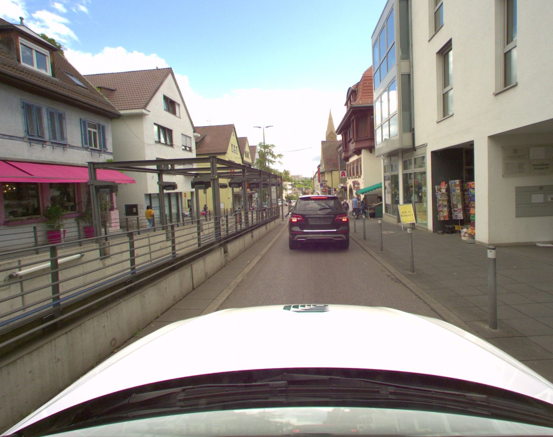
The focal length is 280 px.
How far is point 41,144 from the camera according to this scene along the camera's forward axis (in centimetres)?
1348

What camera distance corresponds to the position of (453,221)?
10045mm

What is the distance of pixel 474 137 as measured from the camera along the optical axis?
23.6 feet

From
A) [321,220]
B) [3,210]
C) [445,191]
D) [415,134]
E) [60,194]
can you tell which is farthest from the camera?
[60,194]

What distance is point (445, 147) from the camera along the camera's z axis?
29.2 ft

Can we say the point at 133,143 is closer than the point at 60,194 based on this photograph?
No

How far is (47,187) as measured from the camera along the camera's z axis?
547 inches

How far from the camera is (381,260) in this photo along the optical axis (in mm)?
6685

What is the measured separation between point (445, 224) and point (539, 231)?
10.2 feet

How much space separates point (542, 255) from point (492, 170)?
2.34 meters

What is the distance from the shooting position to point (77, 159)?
15461mm

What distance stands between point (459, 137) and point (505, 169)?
1730 mm

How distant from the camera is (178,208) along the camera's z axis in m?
26.1

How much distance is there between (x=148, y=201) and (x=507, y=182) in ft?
70.7

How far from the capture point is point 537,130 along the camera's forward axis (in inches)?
239

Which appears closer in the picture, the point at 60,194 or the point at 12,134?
the point at 12,134

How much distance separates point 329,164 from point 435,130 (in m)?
49.9

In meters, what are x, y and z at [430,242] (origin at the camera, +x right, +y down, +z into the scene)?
(4.80, 0.74, 8.23)

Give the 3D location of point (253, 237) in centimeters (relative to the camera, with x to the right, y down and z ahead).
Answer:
(-78, 64, 1001)

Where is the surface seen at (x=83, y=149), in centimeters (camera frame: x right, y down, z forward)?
(-1033, -374, 1580)

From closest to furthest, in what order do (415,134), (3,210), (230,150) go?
1. (415,134)
2. (3,210)
3. (230,150)

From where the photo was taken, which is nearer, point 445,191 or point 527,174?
point 527,174

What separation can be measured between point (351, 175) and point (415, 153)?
1738 cm
